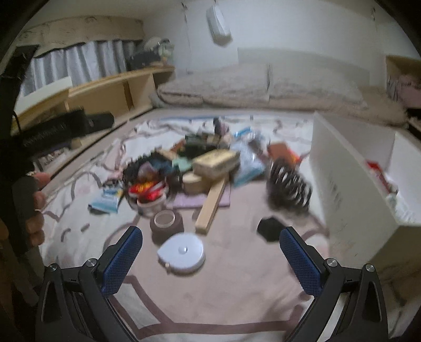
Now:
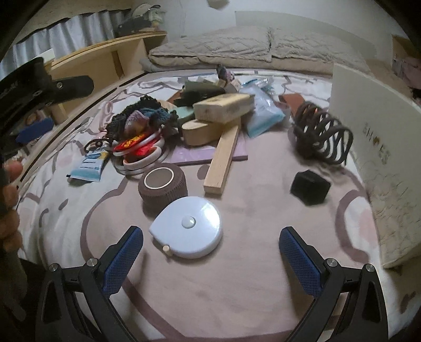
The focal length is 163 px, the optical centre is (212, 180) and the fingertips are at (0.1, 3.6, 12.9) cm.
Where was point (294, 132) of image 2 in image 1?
[270, 183]
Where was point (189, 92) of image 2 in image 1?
[189, 147]
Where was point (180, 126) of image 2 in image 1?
[181, 176]
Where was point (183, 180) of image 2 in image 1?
[181, 221]
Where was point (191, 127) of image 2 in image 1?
[189, 180]
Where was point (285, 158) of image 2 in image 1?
[259, 205]
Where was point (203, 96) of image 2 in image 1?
[201, 149]
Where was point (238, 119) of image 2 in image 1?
[225, 173]
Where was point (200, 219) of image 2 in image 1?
[191, 248]
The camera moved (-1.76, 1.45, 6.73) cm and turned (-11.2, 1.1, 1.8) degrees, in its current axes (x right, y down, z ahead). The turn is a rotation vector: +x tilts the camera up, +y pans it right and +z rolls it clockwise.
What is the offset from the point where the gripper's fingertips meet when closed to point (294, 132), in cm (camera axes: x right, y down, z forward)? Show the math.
Same point in image 1: (270, 183)
Lens distortion: too large to triangulate
Estimated depth ≈ 17.4 cm
Right of the camera ≈ 10.0 cm
Down from the camera ≈ -5.9 cm
From the fingertips = (right, down, depth) − fingertips = (10.0, -5.9, 17.4) − (0.1, 3.6, 12.9) = (9.9, -9.5, 4.5) cm
Between the fingers? no
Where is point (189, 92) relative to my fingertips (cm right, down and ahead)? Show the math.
Same point in image 1: (189, 147)
Lens distortion: too large to triangulate
Estimated depth ≈ 24.4 cm
Right of the camera ≈ -3.8 cm
Down from the camera ≈ -14.8 cm
From the fingertips = (right, down, depth) − fingertips = (-3.8, -14.8, 24.4) − (0.1, 3.6, 12.9) = (-3.9, -18.4, 11.5) cm
Between the fingers? no
